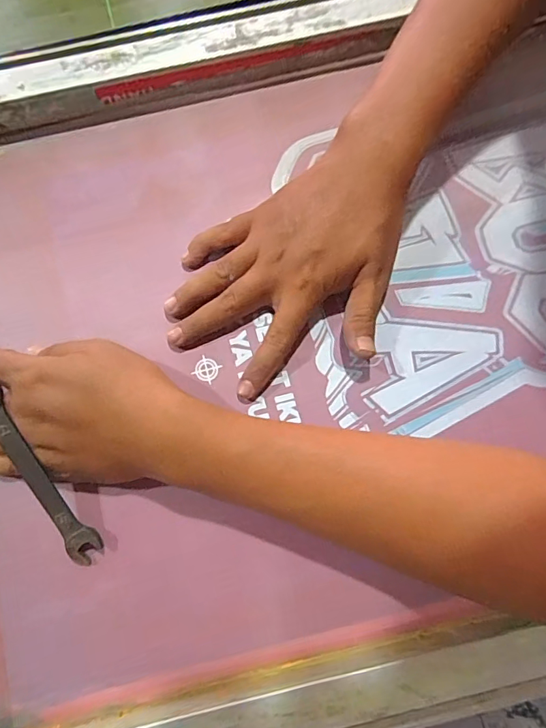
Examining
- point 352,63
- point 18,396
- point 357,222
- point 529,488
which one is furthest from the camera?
point 352,63

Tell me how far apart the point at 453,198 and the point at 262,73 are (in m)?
0.167

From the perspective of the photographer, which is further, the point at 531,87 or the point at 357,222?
the point at 531,87

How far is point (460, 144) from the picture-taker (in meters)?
0.359

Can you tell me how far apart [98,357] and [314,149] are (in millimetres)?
218

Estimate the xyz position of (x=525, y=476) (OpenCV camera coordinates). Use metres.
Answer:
(0.127, 0.059, 0.237)

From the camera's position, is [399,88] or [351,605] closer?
[351,605]

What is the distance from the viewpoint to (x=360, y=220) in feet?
0.954

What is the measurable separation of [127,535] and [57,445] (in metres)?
0.072

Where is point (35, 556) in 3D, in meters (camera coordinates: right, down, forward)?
(-0.149, 0.122, 0.265)

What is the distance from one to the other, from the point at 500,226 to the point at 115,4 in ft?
1.117

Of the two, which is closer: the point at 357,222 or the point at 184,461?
the point at 184,461

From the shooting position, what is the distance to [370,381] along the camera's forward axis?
0.308 metres

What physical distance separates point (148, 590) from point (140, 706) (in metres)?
0.064

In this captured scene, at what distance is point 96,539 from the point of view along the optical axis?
26.3 cm

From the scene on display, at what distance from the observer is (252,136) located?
1.181 ft

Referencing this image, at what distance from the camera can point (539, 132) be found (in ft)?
1.203

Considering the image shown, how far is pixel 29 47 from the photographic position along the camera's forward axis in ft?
1.232

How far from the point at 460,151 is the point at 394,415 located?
19.9 cm

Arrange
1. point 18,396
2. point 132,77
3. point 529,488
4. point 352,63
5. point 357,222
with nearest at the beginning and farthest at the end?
1. point 529,488
2. point 18,396
3. point 357,222
4. point 132,77
5. point 352,63

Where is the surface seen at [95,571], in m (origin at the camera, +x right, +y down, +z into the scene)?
(-0.110, 0.130, 0.264)

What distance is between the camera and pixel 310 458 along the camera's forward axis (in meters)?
0.241

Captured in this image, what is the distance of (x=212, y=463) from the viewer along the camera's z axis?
0.240 metres
